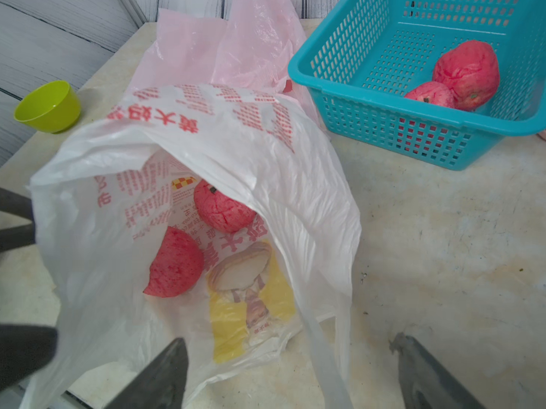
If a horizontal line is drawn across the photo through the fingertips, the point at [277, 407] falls below it.
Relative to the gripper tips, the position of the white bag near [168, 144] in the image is higher.
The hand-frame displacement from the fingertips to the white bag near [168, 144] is 5.8 centimetres left, 5.8 centimetres up and 4.8 centimetres forward.
